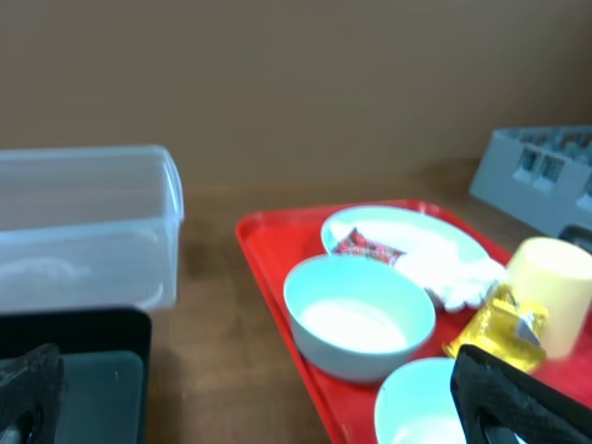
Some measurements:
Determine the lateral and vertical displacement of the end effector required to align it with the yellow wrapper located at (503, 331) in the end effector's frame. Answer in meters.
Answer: 0.195 m right, 0.147 m down
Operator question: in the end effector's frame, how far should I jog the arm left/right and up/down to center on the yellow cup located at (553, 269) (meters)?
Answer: 0.232 m right, 0.099 m down
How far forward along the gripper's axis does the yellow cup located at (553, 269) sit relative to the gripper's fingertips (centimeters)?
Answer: 19.8 cm
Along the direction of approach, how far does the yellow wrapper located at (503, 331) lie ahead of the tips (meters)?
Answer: 0.180 m
